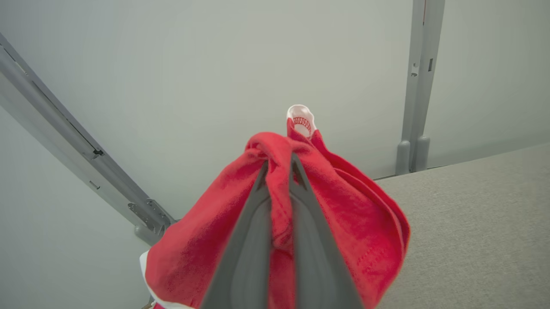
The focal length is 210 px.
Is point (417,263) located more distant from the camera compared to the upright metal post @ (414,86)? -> no
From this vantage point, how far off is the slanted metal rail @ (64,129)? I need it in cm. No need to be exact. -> 61
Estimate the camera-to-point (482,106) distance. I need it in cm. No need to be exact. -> 63
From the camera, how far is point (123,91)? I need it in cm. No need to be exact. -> 58
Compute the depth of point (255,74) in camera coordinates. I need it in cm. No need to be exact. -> 56
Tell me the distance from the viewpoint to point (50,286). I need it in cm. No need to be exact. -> 43
